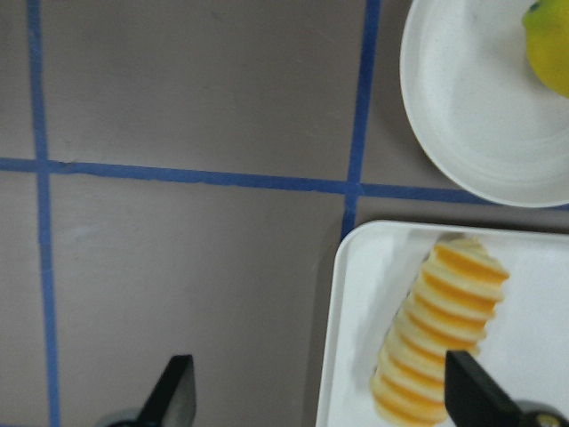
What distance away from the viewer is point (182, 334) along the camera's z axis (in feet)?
1.117

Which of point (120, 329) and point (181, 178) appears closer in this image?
point (181, 178)

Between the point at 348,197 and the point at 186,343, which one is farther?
the point at 186,343

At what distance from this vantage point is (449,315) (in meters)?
0.285

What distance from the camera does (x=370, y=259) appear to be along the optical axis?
12.57 inches

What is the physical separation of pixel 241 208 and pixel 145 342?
5.58 inches

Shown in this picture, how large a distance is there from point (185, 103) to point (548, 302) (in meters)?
0.319

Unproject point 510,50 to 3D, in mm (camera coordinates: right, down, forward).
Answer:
(153, -112, 280)

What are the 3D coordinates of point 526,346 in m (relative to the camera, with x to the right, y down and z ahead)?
(0.195, 0.107, 0.333)

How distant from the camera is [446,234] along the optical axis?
313 millimetres

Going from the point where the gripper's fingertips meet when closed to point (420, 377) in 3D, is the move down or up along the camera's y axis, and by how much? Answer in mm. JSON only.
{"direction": "down", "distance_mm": 57}

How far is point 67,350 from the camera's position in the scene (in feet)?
1.136

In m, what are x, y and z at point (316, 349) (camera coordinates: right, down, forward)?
(0.026, 0.111, 0.341)

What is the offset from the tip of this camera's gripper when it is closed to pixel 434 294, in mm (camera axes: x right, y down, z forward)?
(92, -2, 129)

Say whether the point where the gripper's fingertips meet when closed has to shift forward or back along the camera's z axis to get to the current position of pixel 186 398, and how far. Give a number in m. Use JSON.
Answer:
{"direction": "back", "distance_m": 0.026}

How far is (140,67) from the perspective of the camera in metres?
0.293

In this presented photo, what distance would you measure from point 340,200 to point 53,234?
0.225 m

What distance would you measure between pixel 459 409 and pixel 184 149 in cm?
24.4

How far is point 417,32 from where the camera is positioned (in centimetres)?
26.9

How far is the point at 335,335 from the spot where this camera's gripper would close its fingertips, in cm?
18.0

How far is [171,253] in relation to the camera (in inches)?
12.77

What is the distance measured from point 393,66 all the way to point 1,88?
0.283 metres

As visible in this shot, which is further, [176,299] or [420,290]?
[176,299]

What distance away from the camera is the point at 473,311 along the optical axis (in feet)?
0.927

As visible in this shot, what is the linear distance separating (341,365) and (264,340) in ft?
0.220
